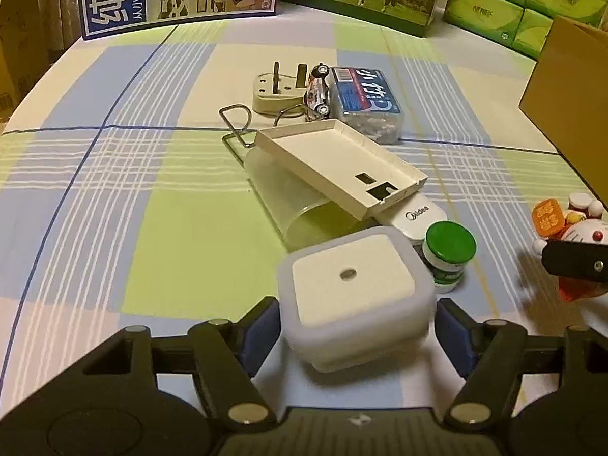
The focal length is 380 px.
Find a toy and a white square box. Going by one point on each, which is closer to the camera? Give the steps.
Toy: at (581, 235), depth ≈ 17.6 cm
White square box: at (354, 291), depth ≈ 14.0 cm
Comparison: 14.0 < 17.6
Closer to the camera: white square box
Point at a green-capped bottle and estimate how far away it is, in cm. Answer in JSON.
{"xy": [450, 246], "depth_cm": 20.6}
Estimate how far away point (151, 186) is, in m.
0.24
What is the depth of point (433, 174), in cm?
30.3
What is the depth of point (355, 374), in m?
0.18
